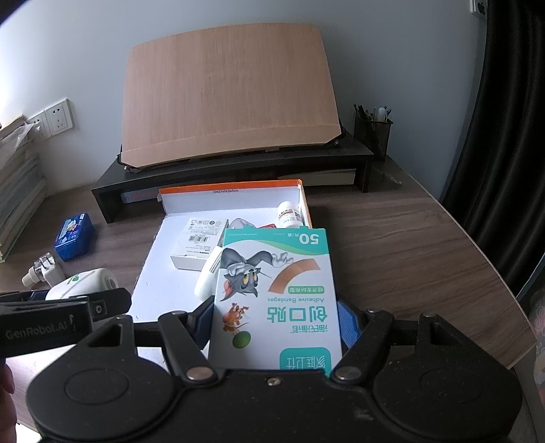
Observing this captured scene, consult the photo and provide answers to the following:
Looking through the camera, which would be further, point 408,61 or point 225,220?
point 408,61

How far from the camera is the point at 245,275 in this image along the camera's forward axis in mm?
136

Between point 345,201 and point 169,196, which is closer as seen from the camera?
point 169,196

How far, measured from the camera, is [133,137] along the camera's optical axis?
1.237 feet

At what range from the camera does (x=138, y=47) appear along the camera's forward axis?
0.348 meters

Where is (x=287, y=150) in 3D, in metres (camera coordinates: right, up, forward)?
(0.025, 0.142, 0.401)

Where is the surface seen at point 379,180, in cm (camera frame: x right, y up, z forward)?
(21.5, 11.6, 47.4)

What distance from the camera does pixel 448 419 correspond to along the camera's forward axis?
0.107 feet

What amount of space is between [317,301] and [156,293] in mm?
233

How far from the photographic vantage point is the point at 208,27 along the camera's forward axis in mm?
381

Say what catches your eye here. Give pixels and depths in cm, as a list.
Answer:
- teal adhesive-bandage box (276, 293): 12.9 cm
- pen holder (373, 133): 50.5 cm

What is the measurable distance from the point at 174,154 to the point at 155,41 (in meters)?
0.268

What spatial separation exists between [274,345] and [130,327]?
65 mm

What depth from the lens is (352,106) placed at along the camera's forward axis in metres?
0.537

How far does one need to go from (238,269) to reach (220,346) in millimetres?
44

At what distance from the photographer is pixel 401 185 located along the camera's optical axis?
45.9 centimetres

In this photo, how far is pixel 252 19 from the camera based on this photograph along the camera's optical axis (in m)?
0.383

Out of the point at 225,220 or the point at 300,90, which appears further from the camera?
the point at 300,90
